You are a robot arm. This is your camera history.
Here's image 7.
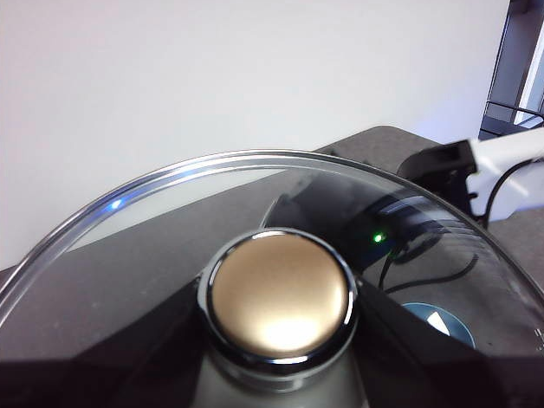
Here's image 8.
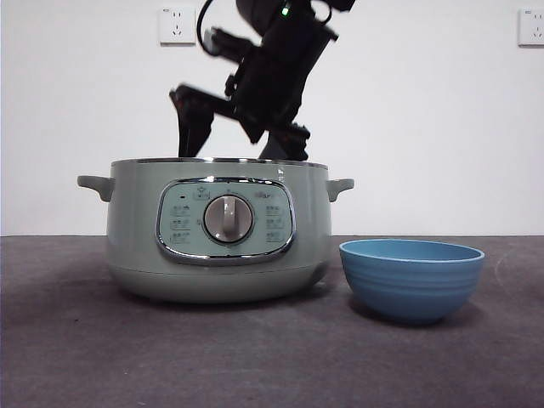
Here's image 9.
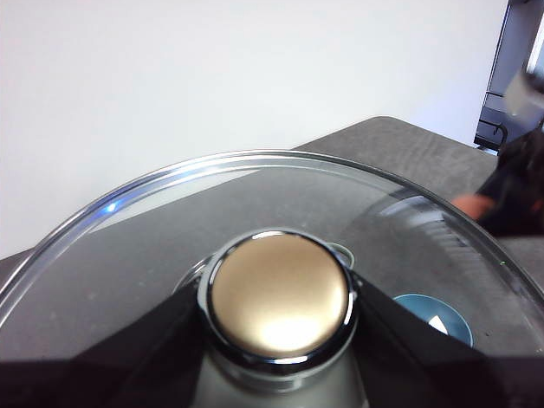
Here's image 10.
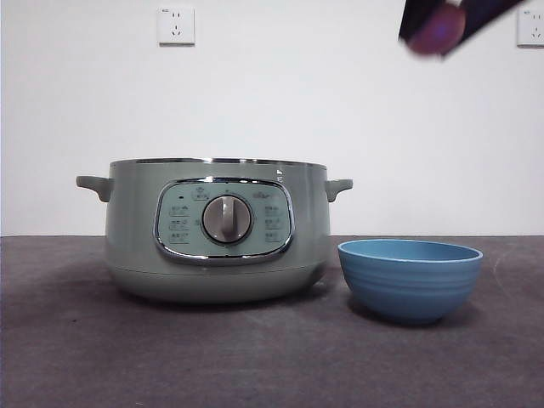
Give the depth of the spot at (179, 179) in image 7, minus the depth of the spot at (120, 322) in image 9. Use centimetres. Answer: -41.2
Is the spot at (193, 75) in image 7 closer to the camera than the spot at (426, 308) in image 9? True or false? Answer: False.
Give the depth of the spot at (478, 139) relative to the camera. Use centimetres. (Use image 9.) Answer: 198.0
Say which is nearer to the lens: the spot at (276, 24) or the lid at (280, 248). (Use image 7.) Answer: lid at (280, 248)
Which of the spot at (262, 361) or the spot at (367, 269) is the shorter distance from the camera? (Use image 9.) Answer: spot at (262, 361)
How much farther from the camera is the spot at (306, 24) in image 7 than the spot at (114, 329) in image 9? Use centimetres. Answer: 36.5
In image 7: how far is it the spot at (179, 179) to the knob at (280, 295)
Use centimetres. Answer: 12.1
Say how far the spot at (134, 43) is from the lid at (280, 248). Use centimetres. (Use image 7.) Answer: 76.1
